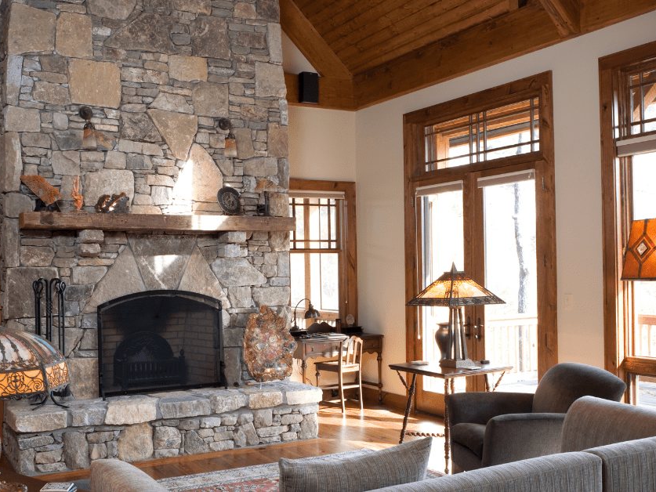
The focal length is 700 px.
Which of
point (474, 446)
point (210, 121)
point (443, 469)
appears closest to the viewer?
point (474, 446)

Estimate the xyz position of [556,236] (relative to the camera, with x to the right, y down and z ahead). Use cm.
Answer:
(178, -7, 560)

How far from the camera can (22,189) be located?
16.7ft

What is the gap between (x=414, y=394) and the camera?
6.91 metres

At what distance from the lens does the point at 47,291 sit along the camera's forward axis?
5101mm

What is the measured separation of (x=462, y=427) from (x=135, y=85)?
11.8 feet

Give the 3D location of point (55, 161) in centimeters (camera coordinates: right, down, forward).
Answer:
(-207, -64, 522)

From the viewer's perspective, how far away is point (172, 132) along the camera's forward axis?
18.7 feet

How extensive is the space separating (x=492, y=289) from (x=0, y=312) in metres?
4.10

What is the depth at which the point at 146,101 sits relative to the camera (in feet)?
18.3

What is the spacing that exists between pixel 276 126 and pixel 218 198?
0.87 metres

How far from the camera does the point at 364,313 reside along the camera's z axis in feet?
25.0

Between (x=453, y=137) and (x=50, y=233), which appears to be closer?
(x=50, y=233)

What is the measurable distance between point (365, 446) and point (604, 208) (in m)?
2.54

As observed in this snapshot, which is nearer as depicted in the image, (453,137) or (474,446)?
(474,446)

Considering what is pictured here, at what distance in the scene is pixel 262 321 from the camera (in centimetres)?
576

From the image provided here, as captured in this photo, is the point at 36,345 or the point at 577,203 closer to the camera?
the point at 36,345

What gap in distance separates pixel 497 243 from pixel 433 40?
201 centimetres

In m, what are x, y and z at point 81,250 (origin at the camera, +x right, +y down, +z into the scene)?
(-1.87, 0.03, 5.20)

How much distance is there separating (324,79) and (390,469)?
6.01 metres

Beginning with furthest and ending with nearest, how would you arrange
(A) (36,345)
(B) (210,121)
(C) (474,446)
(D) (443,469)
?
(B) (210,121), (D) (443,469), (C) (474,446), (A) (36,345)

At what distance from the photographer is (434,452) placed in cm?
535

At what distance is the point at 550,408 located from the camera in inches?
159
